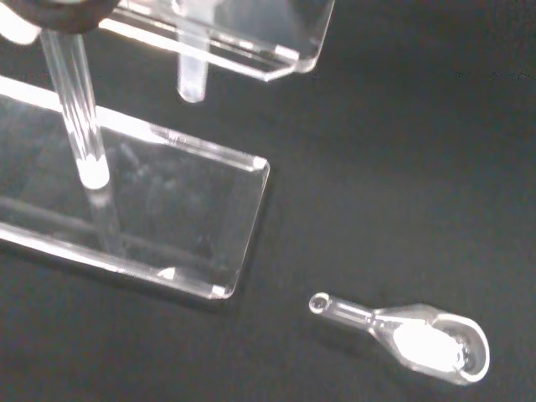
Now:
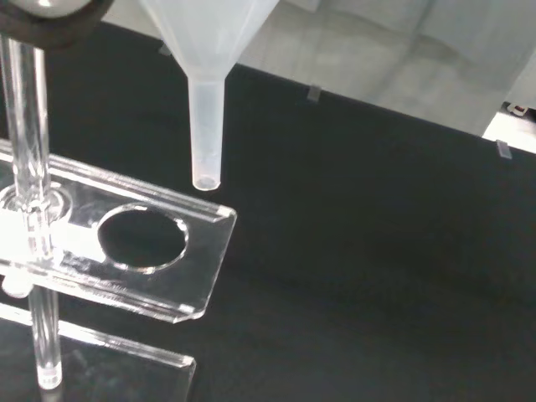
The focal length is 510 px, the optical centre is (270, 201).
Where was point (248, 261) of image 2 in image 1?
[331, 46]
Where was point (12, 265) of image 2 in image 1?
out of view
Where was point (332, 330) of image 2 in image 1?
[438, 134]
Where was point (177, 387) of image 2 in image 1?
[248, 193]
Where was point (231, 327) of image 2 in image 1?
[311, 126]
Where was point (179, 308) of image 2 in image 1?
[275, 51]
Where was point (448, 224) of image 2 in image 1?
out of view
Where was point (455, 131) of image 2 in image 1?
out of view
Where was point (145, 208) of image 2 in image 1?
out of view
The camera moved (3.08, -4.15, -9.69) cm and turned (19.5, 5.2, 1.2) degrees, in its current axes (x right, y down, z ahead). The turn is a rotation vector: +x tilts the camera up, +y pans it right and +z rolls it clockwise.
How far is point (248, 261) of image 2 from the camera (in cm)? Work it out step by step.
In image 1: (331, 46)
Lens distortion: small
With the camera's turn undone = (331, 46) rotated by (-19.5, -5.2, -1.2) degrees = (281, 224)
Shift in y = 224 − 261 = -37 px
Pixels from centre = 224 − 201 = 23 px
Depth = (focal length × move down − pixels from centre × move ahead) / shift = (510 × (-4.15) − 23 × (-9.69)) / (-37) = (-2116.5 − (-222.87)) / (-37) = -1893.63 / (-37) = 51.2 cm
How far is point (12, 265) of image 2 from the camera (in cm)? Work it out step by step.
In image 1: out of view, so can't triangulate
Depth by eye ≈ 24.1 cm
